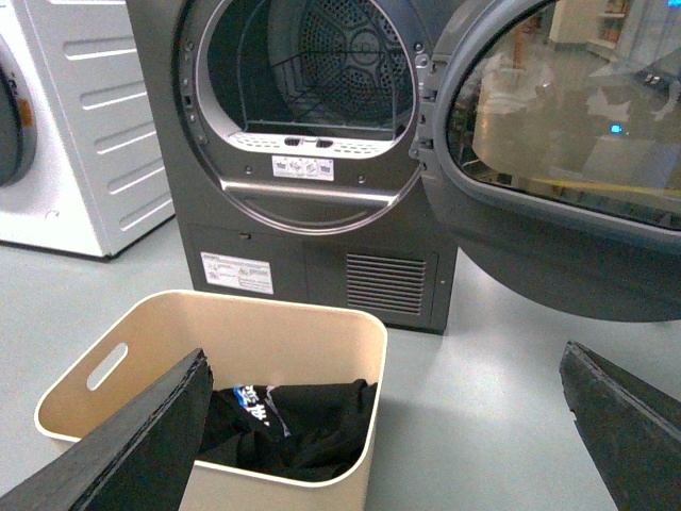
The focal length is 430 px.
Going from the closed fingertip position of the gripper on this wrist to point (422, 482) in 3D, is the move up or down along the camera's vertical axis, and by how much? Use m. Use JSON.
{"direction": "down", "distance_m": 0.300}

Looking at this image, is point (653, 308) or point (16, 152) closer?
point (653, 308)

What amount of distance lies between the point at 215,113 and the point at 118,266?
0.632 m

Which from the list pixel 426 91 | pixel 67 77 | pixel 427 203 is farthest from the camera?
pixel 67 77

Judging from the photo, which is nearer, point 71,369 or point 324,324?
point 71,369

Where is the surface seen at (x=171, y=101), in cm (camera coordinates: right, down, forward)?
(-31.2, -29.3, 77.7)

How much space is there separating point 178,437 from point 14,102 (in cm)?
119.1

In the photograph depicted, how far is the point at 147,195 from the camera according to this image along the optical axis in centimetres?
120.1

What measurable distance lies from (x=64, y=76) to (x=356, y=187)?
2.401 ft

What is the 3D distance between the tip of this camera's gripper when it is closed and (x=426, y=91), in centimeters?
55.8

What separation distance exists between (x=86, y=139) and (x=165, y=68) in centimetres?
39.8

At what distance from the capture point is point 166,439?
0.078m

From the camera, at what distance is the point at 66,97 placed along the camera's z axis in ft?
3.148

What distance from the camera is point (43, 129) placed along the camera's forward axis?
0.980 metres

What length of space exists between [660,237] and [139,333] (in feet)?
2.199

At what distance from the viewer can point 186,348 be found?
2.210ft

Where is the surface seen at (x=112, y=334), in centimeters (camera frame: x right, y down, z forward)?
(-29.6, 9.6, 54.5)

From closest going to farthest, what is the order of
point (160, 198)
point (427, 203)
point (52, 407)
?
1. point (52, 407)
2. point (427, 203)
3. point (160, 198)

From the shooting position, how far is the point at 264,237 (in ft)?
2.868

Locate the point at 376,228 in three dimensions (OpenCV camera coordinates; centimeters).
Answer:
(6.5, -6.0, 79.3)

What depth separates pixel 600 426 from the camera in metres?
0.086

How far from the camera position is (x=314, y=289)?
92.0 cm

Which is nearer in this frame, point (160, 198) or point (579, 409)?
point (579, 409)

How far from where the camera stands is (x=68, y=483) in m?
0.061

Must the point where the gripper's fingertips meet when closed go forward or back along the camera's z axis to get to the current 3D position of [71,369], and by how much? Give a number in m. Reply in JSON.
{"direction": "forward", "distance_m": 0.369}

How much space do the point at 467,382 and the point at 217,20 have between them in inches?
31.28

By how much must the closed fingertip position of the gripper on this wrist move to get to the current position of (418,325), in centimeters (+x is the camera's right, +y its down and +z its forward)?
(15.4, 11.2, 78.5)
